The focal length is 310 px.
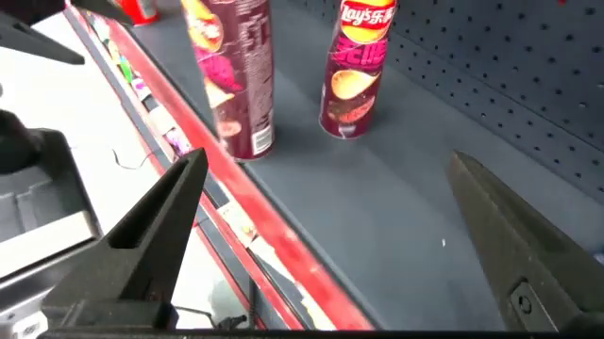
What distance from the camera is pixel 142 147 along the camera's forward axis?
1411mm

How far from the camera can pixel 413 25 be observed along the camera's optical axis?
16.93 inches

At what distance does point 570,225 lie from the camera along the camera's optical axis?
33.0 centimetres

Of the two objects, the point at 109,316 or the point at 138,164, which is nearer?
the point at 109,316

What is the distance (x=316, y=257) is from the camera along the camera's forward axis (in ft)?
0.967

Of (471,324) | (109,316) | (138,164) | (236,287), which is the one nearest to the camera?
(109,316)

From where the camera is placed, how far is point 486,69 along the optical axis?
15.00 inches

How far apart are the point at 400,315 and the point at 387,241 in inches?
2.68

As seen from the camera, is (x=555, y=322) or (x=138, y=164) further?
(x=138, y=164)

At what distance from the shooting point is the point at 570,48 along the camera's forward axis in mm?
309

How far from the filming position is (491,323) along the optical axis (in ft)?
0.870

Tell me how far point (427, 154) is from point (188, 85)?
0.335m

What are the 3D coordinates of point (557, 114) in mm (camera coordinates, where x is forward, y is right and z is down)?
(344, 286, -62)

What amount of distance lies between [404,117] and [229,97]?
245mm

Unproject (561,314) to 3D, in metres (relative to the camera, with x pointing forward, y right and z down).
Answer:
(0.067, 0.056, 0.031)

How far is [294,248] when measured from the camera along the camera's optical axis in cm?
30.3

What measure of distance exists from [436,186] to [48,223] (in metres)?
0.509

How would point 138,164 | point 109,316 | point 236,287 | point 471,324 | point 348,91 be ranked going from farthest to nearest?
point 138,164, point 236,287, point 348,91, point 471,324, point 109,316

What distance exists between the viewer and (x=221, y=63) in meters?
0.251

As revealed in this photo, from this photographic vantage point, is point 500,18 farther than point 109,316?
Yes

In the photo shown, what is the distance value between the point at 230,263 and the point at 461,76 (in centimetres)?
97.4

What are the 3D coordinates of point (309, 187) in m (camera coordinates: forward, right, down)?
(0.340, 0.010, 0.020)

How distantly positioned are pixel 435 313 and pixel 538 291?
22.5cm
